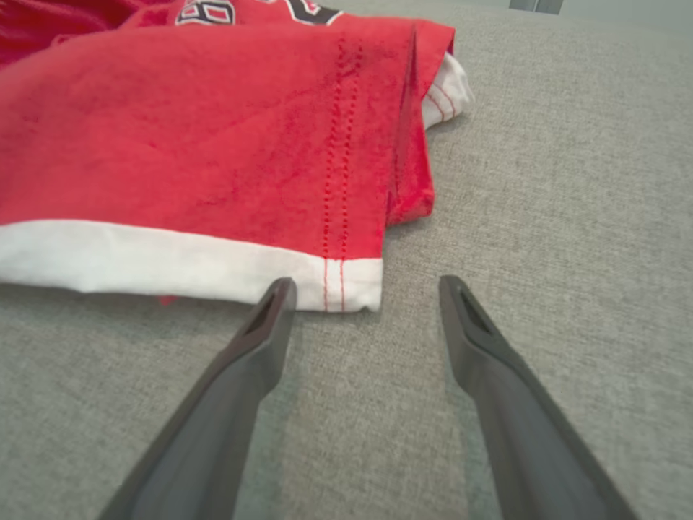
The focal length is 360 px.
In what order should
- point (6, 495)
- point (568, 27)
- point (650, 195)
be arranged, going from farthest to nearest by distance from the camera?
point (568, 27), point (650, 195), point (6, 495)

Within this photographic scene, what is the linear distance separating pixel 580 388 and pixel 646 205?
3.17 inches

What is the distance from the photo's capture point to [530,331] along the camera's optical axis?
0.346ft

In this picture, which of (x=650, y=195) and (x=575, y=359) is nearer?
(x=575, y=359)

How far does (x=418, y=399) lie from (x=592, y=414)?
4.6 centimetres

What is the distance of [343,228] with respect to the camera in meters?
0.104

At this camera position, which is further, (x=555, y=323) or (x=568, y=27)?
(x=568, y=27)

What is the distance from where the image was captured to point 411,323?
0.359 feet

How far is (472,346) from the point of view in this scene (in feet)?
0.264

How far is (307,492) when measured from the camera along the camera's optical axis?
8.9 cm

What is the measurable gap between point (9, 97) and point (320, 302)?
0.377 ft

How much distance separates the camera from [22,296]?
129 mm

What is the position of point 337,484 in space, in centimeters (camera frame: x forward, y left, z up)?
(8.9, 0.2, -5.7)

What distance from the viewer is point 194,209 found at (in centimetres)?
10.1

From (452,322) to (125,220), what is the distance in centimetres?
9.4

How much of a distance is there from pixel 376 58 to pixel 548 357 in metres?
0.099

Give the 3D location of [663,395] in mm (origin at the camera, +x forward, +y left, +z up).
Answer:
(93, -87, -37)

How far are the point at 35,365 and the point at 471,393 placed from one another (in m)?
0.135

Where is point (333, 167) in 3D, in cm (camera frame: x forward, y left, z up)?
(10.3, 0.4, 2.7)

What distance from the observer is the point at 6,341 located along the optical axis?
0.394 ft

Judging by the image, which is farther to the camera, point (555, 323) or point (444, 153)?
point (444, 153)

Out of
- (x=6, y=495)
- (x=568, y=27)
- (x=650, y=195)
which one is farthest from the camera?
(x=568, y=27)

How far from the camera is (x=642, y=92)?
0.174m
